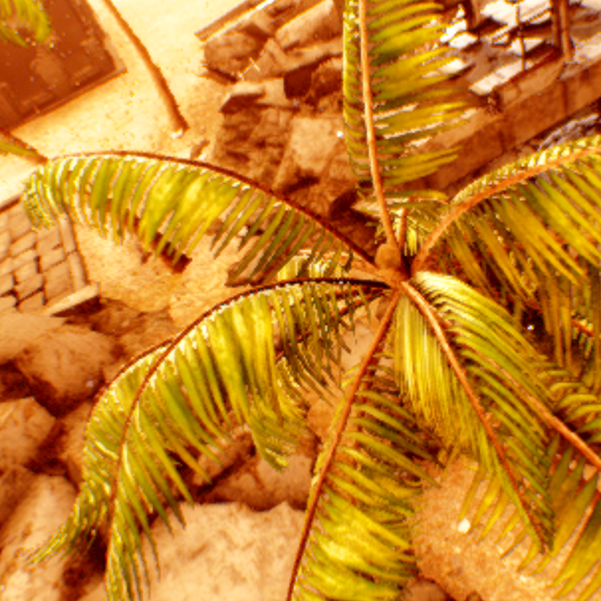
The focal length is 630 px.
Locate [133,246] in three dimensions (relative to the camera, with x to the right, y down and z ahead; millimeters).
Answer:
(-4751, -1553, 18772)

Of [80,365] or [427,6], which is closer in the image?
[427,6]

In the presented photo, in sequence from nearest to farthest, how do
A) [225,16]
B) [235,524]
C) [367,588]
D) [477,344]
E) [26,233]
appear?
[477,344], [367,588], [235,524], [26,233], [225,16]

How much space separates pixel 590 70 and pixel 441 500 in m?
7.57

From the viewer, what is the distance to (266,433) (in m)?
5.84

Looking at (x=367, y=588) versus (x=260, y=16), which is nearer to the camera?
(x=367, y=588)

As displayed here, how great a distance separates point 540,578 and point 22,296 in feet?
50.8

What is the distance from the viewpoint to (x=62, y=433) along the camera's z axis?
1269cm

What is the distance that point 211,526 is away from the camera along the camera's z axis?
35.2ft

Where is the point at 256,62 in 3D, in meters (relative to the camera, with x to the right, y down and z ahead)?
(-1.53, -8.77, 23.54)

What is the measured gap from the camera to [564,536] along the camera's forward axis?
365 centimetres

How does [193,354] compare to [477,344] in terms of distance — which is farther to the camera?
[193,354]

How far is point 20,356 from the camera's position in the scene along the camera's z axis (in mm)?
13228

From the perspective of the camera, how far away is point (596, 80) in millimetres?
10017

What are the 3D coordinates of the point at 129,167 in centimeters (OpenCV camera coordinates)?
(-108, -86, 418)

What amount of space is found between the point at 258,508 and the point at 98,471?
6393mm

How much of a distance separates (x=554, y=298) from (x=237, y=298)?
7.11 feet

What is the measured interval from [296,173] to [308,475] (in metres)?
7.94

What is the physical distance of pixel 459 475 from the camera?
11069mm

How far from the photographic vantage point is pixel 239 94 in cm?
1917

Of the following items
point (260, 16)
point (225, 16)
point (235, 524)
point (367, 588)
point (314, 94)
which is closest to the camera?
point (367, 588)

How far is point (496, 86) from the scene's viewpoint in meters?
9.64

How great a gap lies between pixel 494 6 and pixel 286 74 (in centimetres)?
767
